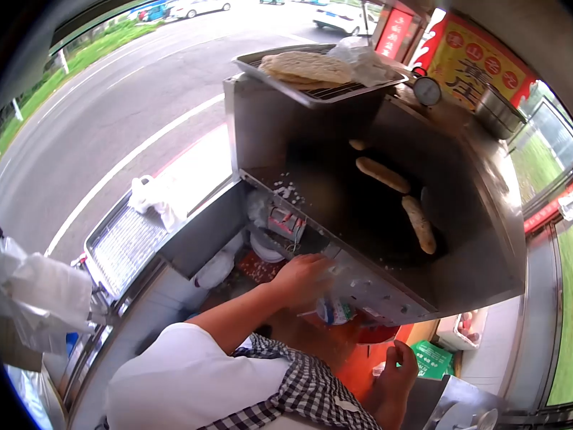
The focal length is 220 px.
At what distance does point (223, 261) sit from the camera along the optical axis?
1.051m

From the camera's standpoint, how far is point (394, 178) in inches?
28.88

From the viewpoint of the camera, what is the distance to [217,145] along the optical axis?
116.6cm

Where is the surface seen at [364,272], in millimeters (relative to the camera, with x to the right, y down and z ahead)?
(258, 191, 683)

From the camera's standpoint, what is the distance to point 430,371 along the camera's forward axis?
108.6 centimetres

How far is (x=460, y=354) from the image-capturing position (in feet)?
3.672

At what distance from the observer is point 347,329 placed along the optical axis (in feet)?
3.864

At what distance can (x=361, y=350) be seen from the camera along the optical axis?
1.301m

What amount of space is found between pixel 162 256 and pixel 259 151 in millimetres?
495

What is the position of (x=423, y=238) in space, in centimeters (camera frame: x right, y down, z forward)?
(43.2, 7.0, 60.2)

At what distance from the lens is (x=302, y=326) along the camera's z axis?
120.7 cm

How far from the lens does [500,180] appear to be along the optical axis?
1.424 feet

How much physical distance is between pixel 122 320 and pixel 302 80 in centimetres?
102.7

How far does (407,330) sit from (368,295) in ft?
3.775

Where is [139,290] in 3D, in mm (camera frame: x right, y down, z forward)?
(-574, 275, 673)

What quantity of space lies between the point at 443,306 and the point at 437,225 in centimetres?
28.9

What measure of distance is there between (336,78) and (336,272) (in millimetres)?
702
